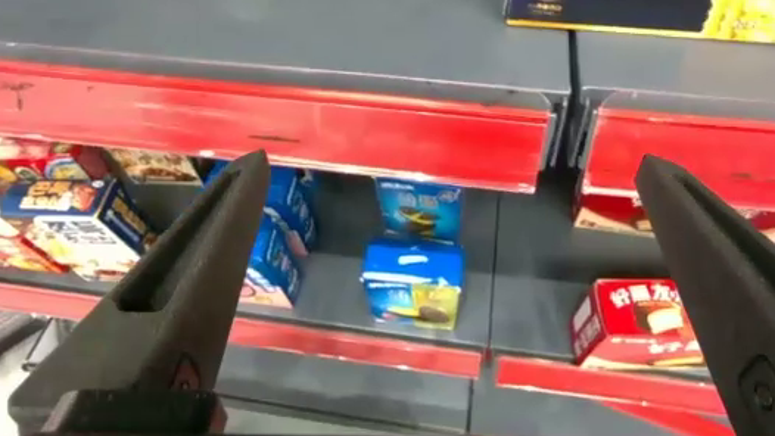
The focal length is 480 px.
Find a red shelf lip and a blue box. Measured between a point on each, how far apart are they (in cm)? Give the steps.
Red shelf lip: pixel (262, 335), depth: about 59.4 cm
Blue box: pixel (413, 270), depth: about 47.6 cm
Offset in the image plane: about 21.4 cm
Depth offset = 59.4 - 47.6 = 11.8 cm
Distance = sqrt(offset in the image plane^2 + depth offset^2) = sqrt(21.4^2 + 11.8^2) = 24.4 cm
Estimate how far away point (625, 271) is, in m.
0.60
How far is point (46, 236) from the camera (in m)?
0.53
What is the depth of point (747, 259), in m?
0.09
